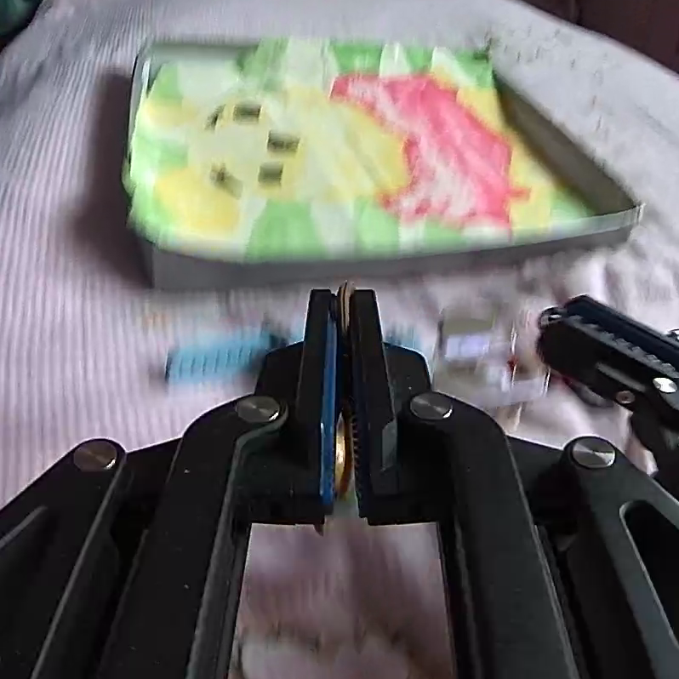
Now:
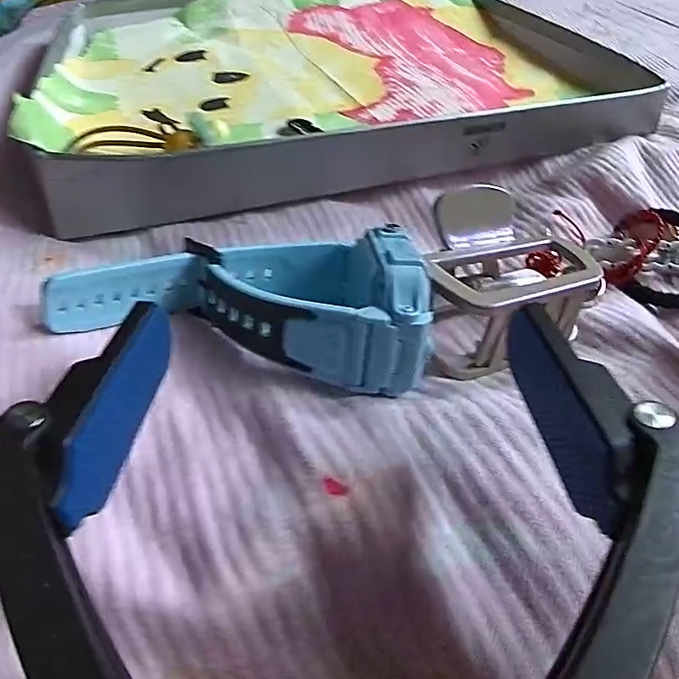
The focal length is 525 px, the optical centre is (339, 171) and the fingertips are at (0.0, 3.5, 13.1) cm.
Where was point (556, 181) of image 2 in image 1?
[531, 285]
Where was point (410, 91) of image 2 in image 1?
[430, 181]
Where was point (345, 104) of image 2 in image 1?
[377, 188]
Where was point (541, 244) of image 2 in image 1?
[509, 346]
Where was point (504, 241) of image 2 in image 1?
[484, 339]
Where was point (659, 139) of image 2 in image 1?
[623, 259]
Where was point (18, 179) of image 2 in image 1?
[116, 236]
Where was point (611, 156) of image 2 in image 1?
[580, 272]
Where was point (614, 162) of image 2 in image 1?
[581, 278]
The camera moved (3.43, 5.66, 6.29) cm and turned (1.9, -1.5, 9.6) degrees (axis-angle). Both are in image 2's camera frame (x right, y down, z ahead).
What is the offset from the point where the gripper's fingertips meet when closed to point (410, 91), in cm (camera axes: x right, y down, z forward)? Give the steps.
Match in image 1: (430, 181)
Lens distortion: small
With the camera's turn undone = (430, 181) rotated by (-1.9, 1.5, -9.6) degrees = (446, 182)
Shift in y = 182 - 91 = 91 px
Pixels from centre = 182 - 171 = 11 px
Depth = (focal length * move down - pixels from centre * move ahead) / shift = (525 * 5.66 - 11 * 6.29) / 91 = (2971.5 - 69.19) / 91 = 2902.31 / 91 = 31.9 cm
Right of the camera ~ 4.4 cm
Down from the camera ~ -5.0 cm
From the fingertips = (right, down, depth) - fingertips = (4.4, -5.0, 31.9) - (0.0, 3.5, 13.1) = (4.4, -8.5, 18.8) cm
Is that point where the fingertips would close? no
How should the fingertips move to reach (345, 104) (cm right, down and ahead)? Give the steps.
Match in image 1: (377, 188)
Lens distortion: small
With the camera's turn undone = (377, 188) rotated by (-1.9, 1.5, -9.6) degrees = (395, 198)
Shift in y = 198 - 104 = 94 px
Pixels from centre = 198 - 171 = 27 px
Depth = (focal length * move down - pixels from centre * move ahead) / shift = (525 * 5.66 - 27 * 6.29) / 94 = (2971.5 - 169.83) / 94 = 2801.67 / 94 = 29.8 cm
Right of the camera = (x - centre x) * depth / focal length = (345 - 339) * 29.8 / 525 = 0.3 cm
Down from the camera = (y - centre y) * depth / focal length = (104 - 171) * 29.8 / 525 = -3.8 cm
From the fingertips = (right, down, depth) - fingertips = (0.3, -3.8, 29.8) - (0.0, 3.5, 13.1) = (0.3, -7.3, 16.7) cm
Is that point where the fingertips would close? no
